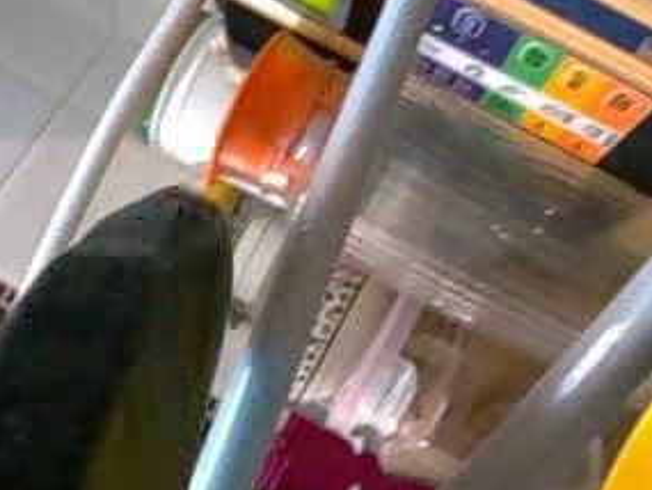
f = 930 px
Camera-wise, the point at (72, 104) or the point at (337, 351), which is closer? Reply in plain English. Answer: Of the point at (72, 104) and the point at (337, 351), the shallower in depth is the point at (337, 351).
What's the depth to the point at (431, 429) in inches? A rough figure will do. Reply in plain English. Answer: Measured from the camera, the point at (431, 429) is 17 inches away.
Depth comparison between the point at (454, 360) and the point at (225, 273): which is farther? Reply in plain English. Answer: Depth comparison of the point at (454, 360) and the point at (225, 273): the farther is the point at (454, 360).
Report the depth value at the point at (479, 351). Give it in inches. A rough figure will do. Reply in plain English. Answer: Along the camera's viewing axis, the point at (479, 351) is 17 inches out.
From where this photo was taken, how far away is the point at (229, 159) in inches? A rough figure will do. Reply in plain English. Answer: The point at (229, 159) has a depth from the camera of 16 inches.
